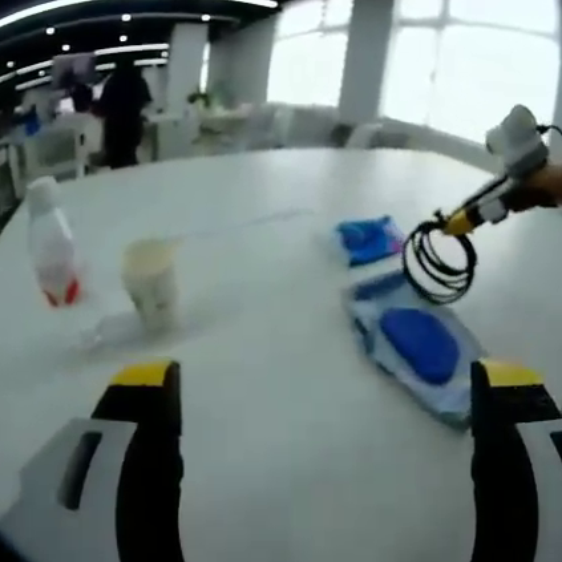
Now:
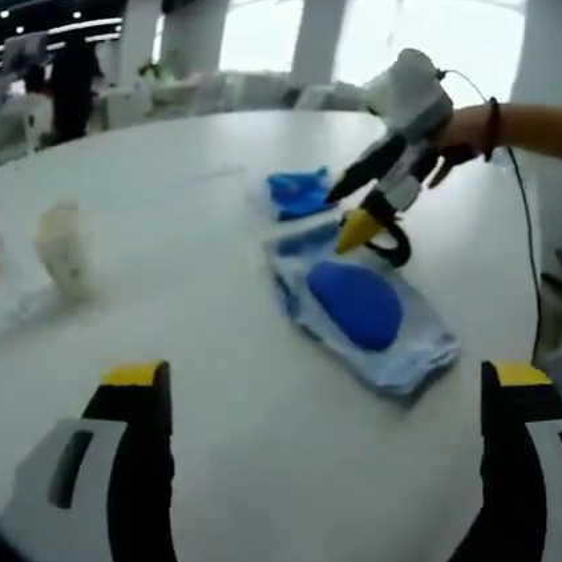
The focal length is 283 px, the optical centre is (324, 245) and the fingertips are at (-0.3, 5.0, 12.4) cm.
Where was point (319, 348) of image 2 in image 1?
[391, 382]
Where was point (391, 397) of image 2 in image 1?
[450, 423]
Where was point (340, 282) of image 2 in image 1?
[408, 324]
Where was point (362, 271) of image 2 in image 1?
[425, 315]
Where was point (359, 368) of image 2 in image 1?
[424, 399]
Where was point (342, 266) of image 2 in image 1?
[408, 310]
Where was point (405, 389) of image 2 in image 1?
[461, 416]
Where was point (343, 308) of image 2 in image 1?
[411, 348]
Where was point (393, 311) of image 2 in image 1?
[452, 350]
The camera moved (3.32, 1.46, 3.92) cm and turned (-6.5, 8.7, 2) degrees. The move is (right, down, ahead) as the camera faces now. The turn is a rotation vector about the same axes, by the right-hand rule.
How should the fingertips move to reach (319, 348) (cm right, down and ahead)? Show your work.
In image 1: (391, 382)
Lens distortion: too large to triangulate
Estimated depth ~ 22.4 cm
Right of the camera ~ -0.4 cm
Down from the camera ~ 8.6 cm
Offset = (right, down, depth) - fingertips = (-0.4, 8.6, 22.4) - (-0.3, 5.0, 12.4) = (-0.1, 3.6, 10.0) cm
If I closed now, would that point be between the fingertips? no
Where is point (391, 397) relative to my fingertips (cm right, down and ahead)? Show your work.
In image 1: (450, 423)
Lens distortion: too large to triangulate
Estimated depth ~ 19.4 cm
Right of the camera ~ 5.3 cm
Down from the camera ~ 11.9 cm
Offset = (right, down, depth) - fingertips = (5.3, 11.9, 19.4) - (-0.3, 5.0, 12.4) = (5.6, 6.9, 7.0) cm
If I closed now, would that point be between the fingertips? no
